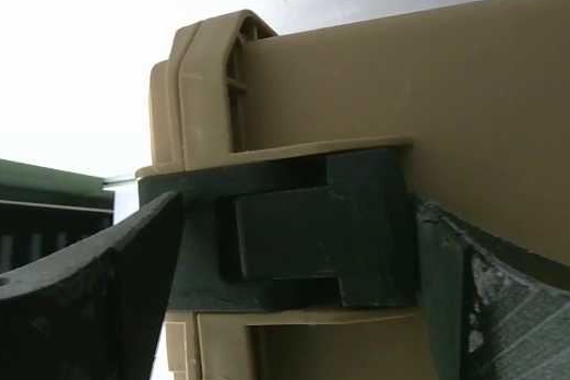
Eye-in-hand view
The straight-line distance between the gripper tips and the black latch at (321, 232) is 1.9 centimetres.
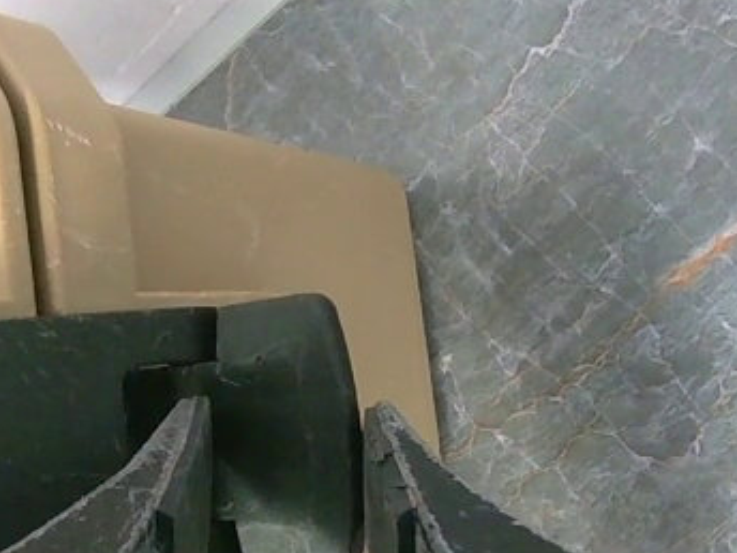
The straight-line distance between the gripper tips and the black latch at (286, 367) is 1.1 centimetres.
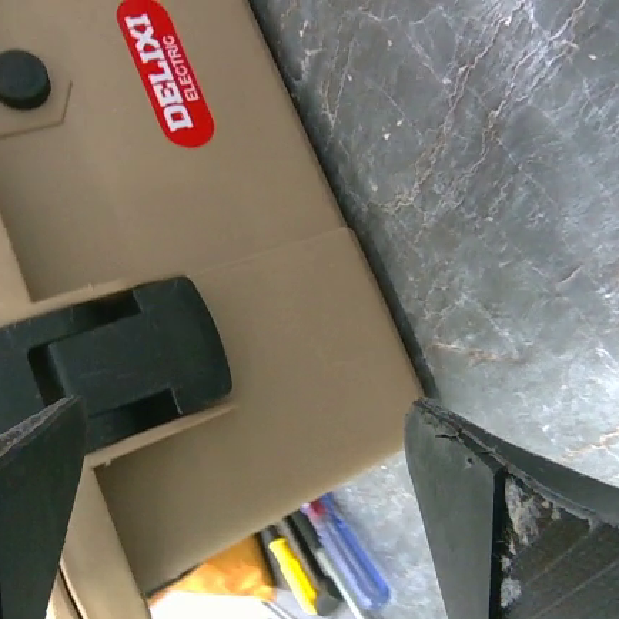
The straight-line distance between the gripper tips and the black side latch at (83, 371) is 7.0 centimetres.
